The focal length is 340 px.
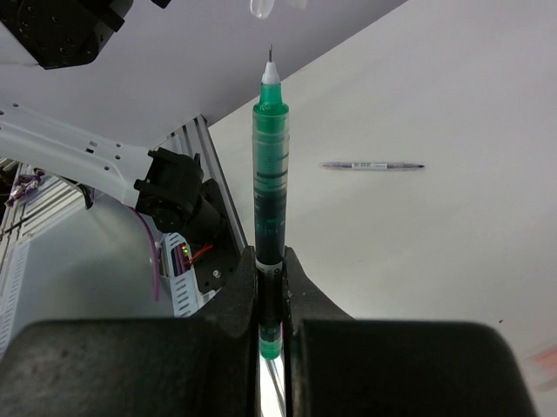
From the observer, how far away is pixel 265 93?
82 mm

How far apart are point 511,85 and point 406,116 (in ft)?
0.435

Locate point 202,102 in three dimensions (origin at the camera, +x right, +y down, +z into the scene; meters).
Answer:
(-0.157, -0.225, 0.717)

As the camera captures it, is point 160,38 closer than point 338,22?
Yes

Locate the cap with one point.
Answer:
(264,7)

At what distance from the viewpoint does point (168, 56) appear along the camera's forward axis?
0.630 m

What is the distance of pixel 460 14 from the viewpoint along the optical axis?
54.9 centimetres

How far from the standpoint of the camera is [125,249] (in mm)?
599

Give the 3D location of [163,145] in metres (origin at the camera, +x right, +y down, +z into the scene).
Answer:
(-0.244, -0.137, 0.729)

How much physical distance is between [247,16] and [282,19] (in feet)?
0.227

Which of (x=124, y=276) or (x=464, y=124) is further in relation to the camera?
(x=124, y=276)

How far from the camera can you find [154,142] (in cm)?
74.5

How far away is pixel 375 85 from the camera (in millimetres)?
547

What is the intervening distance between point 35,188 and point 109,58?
1.601 feet

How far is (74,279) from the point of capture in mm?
615

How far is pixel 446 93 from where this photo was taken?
0.476 meters

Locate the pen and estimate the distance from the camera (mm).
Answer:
(270,191), 97 mm

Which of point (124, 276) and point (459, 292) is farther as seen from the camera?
point (124, 276)

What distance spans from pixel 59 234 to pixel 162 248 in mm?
318
